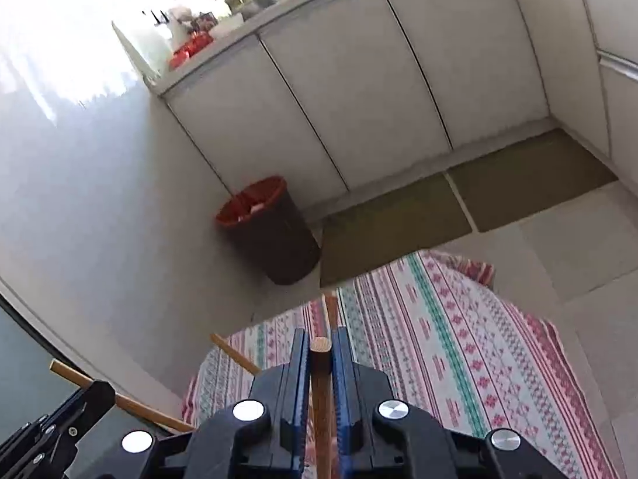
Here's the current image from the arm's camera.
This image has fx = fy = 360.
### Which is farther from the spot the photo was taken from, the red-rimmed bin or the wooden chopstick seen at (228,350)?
The red-rimmed bin.

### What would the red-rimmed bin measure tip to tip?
0.37m.

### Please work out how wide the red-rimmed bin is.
0.22m.

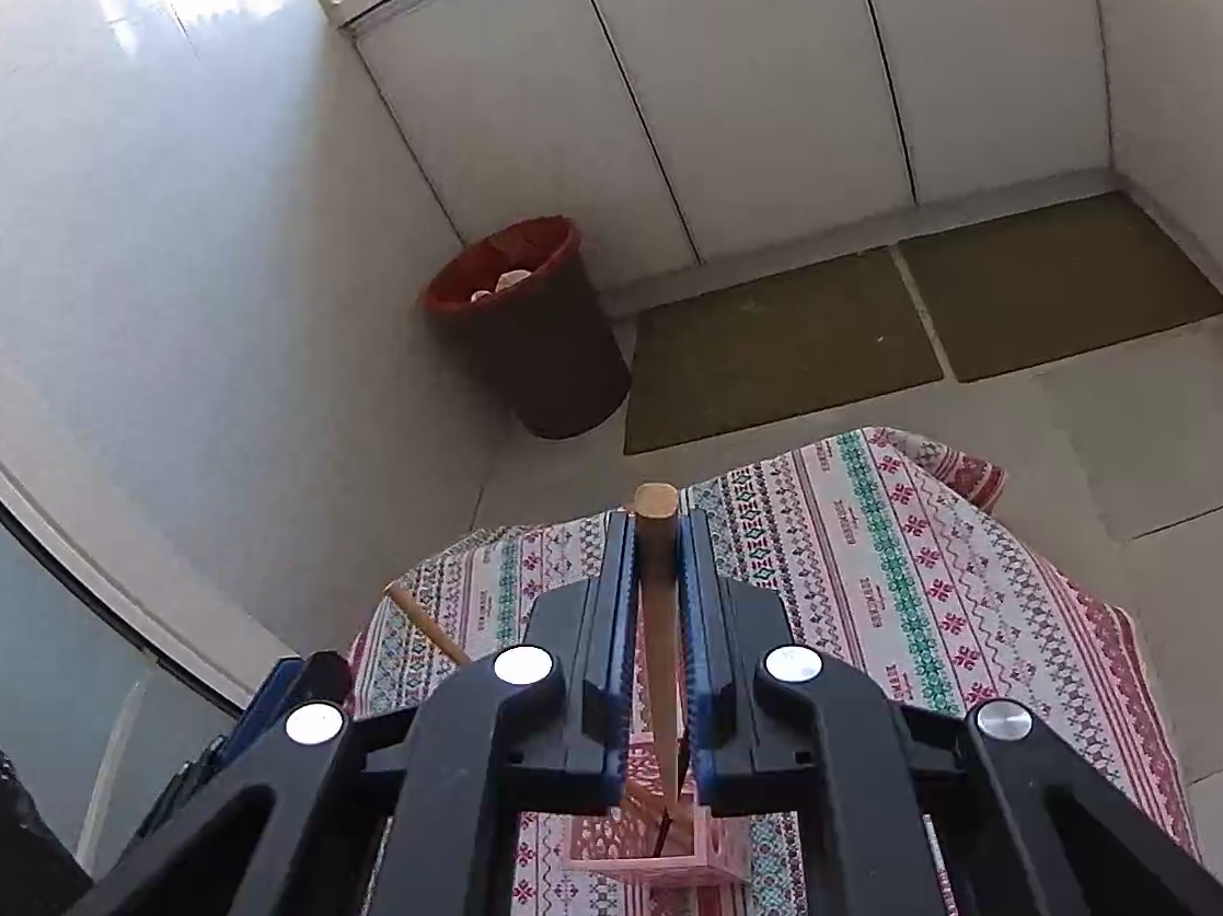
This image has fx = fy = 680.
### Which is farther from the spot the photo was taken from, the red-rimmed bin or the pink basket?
The red-rimmed bin.

